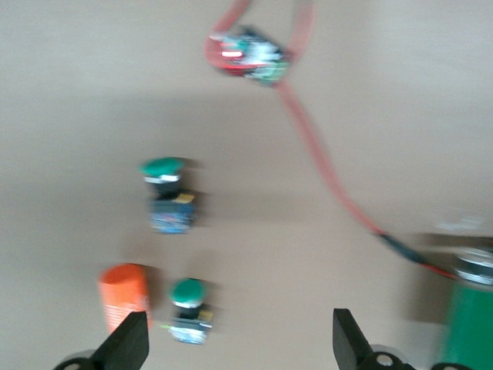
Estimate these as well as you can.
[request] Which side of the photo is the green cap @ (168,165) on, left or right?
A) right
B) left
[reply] B
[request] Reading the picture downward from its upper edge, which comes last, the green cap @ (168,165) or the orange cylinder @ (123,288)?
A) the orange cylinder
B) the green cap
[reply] A
